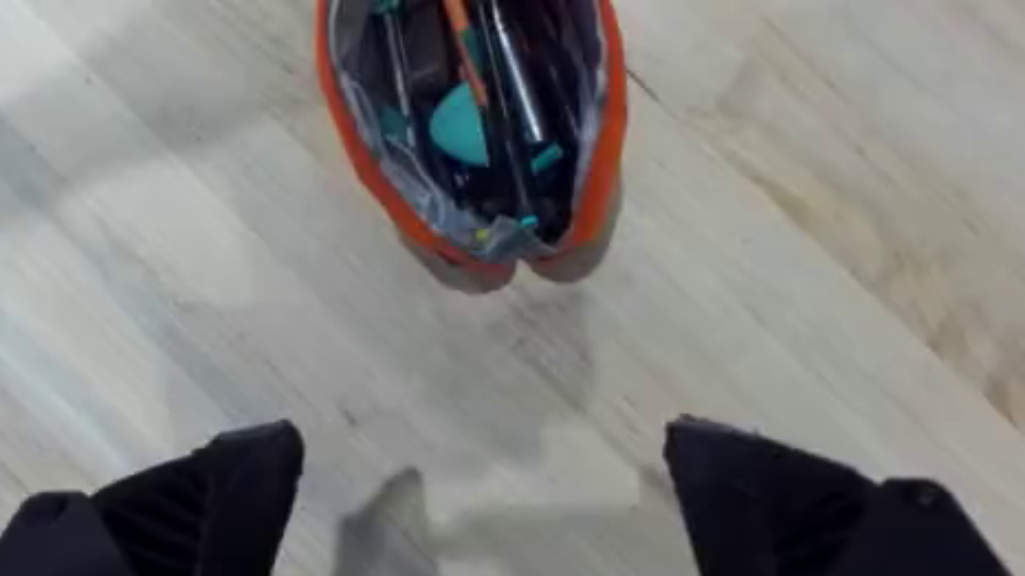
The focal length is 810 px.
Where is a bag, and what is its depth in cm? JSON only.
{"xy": [408, 73], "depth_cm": 35.6}
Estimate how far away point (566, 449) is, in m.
0.367
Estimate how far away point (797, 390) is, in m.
0.368
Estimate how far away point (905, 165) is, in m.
0.378
